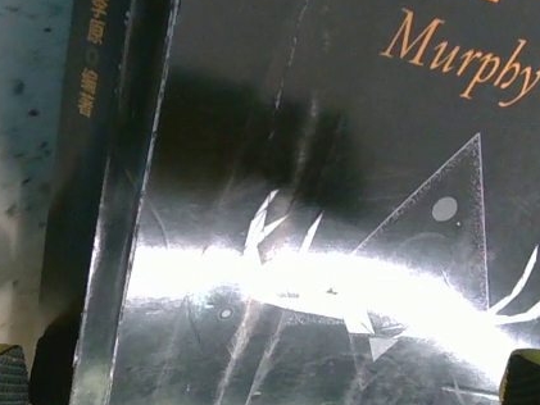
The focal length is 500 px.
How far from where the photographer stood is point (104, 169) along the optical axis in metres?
0.077

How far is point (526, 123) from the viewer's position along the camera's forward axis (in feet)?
0.324

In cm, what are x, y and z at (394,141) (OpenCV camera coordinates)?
(2.2, -1.1, 9.0)

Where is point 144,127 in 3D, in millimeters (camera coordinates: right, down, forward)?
(-19, -11, 74)

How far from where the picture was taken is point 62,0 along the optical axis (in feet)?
0.302

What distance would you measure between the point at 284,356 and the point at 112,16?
7.3 cm

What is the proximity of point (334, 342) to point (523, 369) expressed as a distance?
0.037 meters

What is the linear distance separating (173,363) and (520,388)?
0.063 m

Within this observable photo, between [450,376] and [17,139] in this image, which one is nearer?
[17,139]

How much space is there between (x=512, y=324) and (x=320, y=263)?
0.062 meters

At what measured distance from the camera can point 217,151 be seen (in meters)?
0.079

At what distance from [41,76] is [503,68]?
8.7 centimetres

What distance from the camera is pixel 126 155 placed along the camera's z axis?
76 mm

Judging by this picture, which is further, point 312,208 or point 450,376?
point 450,376

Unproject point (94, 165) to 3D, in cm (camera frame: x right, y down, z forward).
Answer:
(-2.8, -0.6, 7.9)

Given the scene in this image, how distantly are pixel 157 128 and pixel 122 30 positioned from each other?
0.050ft

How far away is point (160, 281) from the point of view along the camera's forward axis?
3.36 inches

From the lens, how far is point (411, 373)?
12.2 centimetres

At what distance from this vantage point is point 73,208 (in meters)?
0.085

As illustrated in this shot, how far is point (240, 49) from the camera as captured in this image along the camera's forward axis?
0.239 feet
